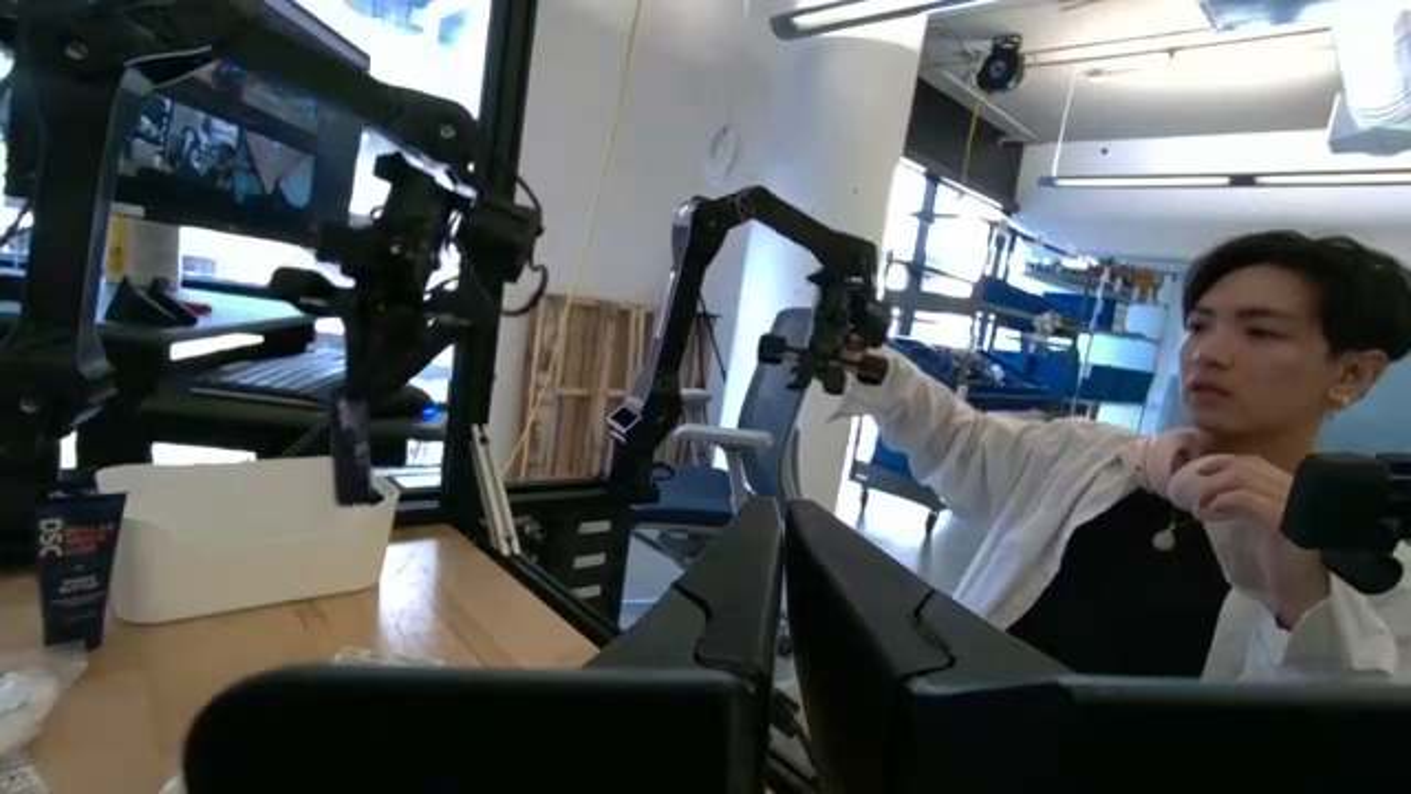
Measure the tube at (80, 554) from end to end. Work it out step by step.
Physical size: about 9.4 cm
Edge pixels: (80, 497), (80, 640)
Size in the image = 640 - 497 = 143 px
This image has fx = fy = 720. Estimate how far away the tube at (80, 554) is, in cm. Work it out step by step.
Depth = focal length * physical size / size in the image = 720 * 9.4 / 143 = 47.3 cm
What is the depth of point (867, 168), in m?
2.95
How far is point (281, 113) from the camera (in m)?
1.09
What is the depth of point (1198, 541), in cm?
59.5
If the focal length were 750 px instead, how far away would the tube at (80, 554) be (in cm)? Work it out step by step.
Depth = focal length * physical size / size in the image = 750 * 9.4 / 143 = 49.3 cm
